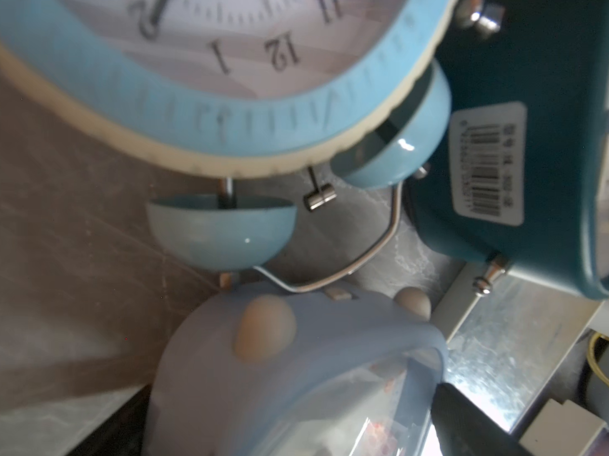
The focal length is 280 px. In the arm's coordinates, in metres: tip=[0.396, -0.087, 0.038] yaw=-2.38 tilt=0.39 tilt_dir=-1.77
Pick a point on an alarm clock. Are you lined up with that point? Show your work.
Alarm clock: pixel (556, 190)
Where the gripper would land: (284, 359)
Offset right in the picture ≈ 0.053 m
Offset up in the picture ≈ 0.067 m
Picture right, in the arm's axes = (cos(yaw), sin(yaw)) = (cos(-2.38), sin(-2.38)) = (-0.724, -0.690)
Picture up, in the arm's axes = (-sin(yaw), cos(yaw)) = (0.690, -0.724)
Move = offset right × picture right + offset up × picture up = 0.053 × (-0.724, -0.690) + 0.067 × (0.690, -0.724) = (0.008, -0.085) m
New position = tip + move = (0.396, -0.087) + (0.008, -0.085) = (0.404, -0.172) m
Length of the move = √(0.008² + (-0.085)²) = 0.085 m
Lined up (within 0.02 m)? 0.085 ≥ 0.02, so no
